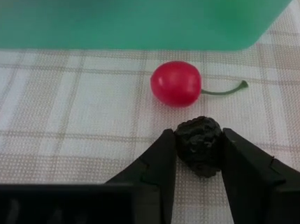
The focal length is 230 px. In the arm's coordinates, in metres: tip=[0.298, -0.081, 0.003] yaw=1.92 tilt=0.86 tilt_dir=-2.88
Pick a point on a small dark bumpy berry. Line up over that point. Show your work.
Small dark bumpy berry: pixel (198, 144)
Going straight down, the gripper lands at: (193, 141)
Offset right in the picture: about 0.000 m
Offset up in the picture: about -0.005 m
Picture right, in the arm's axes = (cos(yaw), sin(yaw)) = (cos(1.92), sin(1.92)) = (-0.342, 0.940)
Picture up, in the arm's axes = (-sin(yaw), cos(yaw)) = (-0.940, -0.342)
Move = offset right * picture right + offset up * picture up = 0.000 * (-0.342, 0.940) + (-0.005) * (-0.940, -0.342) = (0.005, 0.002) m
Goal = tip + move = (0.298, -0.081) + (0.005, 0.002) = (0.303, -0.079) m
Distance to move = sqrt(0.005^2 + 0.002^2) = 0.005 m
Lined up before moving (within 0.02 m)? 0.005 < 0.02, so yes
